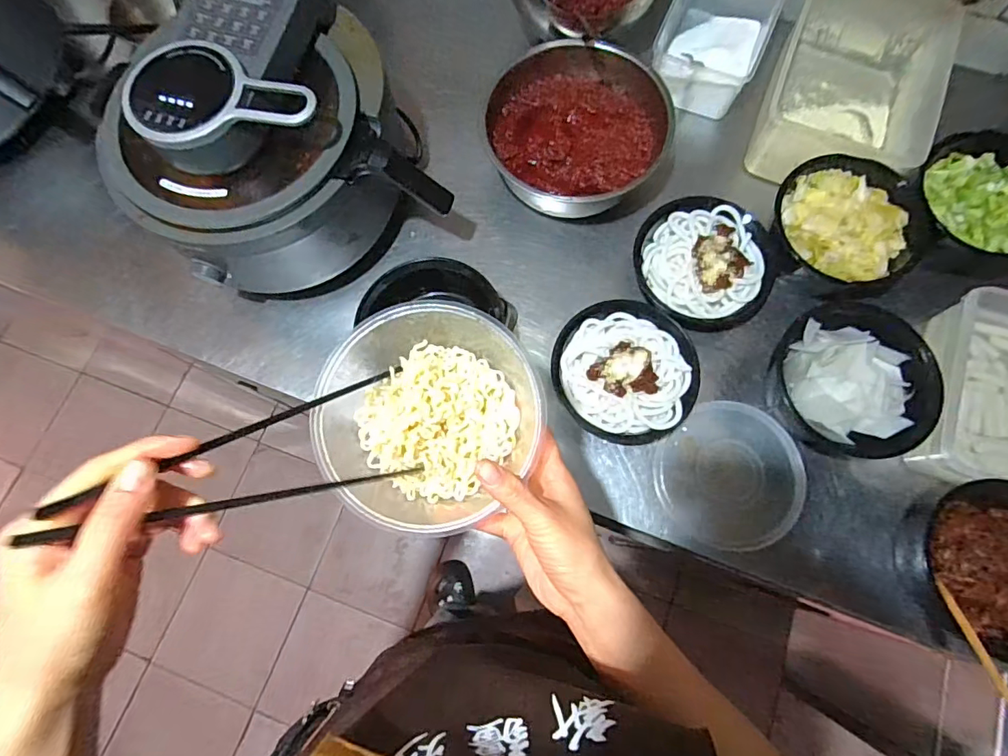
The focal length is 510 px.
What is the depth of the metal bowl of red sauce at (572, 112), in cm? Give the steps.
Edges: (484, 129), (675, 129)
Real size ≈ 25.7 cm
Size in the image = 675 - 484 = 191 px
Distance = focal length · real size / size in the image = 510 · 25.7 / 191 = 68.6 cm
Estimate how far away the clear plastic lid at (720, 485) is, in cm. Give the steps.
Edges: (652, 476), (806, 476)
Real size ≈ 18.3 cm
Size in the image = 806 - 652 = 154 px
Distance = focal length · real size / size in the image = 510 · 18.3 / 154 = 60.6 cm
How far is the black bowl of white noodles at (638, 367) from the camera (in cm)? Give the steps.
Edges: (550, 370), (700, 370)
Real size ≈ 18.2 cm
Size in the image = 700 - 550 = 150 px
Distance = focal length · real size / size in the image = 510 · 18.2 / 150 = 61.9 cm
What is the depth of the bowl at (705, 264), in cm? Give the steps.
Edges: (633, 264), (777, 264)
Real size ≈ 18.3 cm
Size in the image = 777 - 633 = 144 px
Distance = focal length · real size / size in the image = 510 · 18.3 / 144 = 64.8 cm
